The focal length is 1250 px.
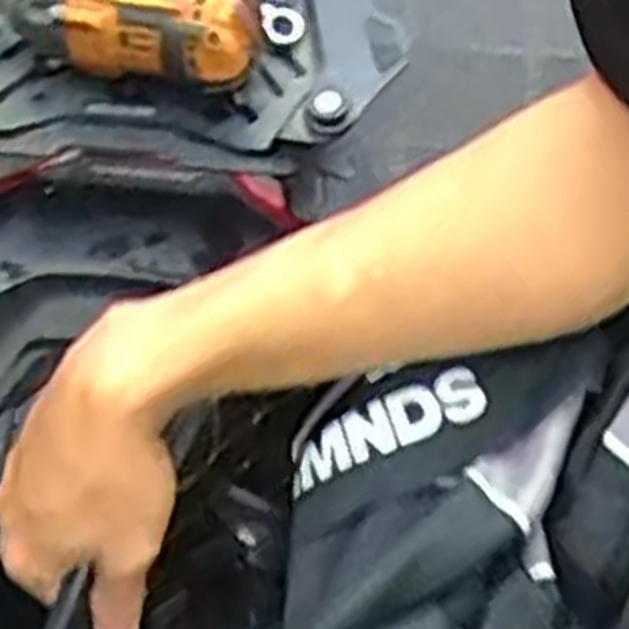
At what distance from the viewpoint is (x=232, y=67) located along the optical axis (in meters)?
0.616

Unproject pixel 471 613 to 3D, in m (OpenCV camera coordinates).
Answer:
(0.058, 0.111, 0.468)

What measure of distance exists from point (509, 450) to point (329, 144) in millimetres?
218

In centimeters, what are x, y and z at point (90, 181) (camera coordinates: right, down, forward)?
(-12.7, -7.6, 70.6)

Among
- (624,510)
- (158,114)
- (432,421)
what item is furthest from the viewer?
(158,114)

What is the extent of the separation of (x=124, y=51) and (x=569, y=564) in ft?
1.051

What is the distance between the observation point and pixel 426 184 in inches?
19.11

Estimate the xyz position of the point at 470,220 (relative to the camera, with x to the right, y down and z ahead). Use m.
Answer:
(0.059, -0.036, 0.476)

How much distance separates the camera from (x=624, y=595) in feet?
1.480

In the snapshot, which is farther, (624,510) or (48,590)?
(48,590)

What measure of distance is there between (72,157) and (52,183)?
22 mm

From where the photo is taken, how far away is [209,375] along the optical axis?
47.1 centimetres

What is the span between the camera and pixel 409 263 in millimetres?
477

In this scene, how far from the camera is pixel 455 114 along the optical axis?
1899mm

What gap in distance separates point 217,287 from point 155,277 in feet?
0.686

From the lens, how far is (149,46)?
1.999 feet

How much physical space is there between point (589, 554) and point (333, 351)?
0.122 metres

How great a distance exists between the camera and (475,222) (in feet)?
1.559

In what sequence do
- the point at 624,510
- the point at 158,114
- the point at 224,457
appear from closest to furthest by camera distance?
the point at 624,510 < the point at 224,457 < the point at 158,114

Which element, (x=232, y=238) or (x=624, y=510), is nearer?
(x=624, y=510)

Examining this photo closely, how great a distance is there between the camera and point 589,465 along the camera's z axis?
0.484m

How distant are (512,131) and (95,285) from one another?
0.299 m

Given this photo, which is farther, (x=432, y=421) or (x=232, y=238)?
(x=232, y=238)
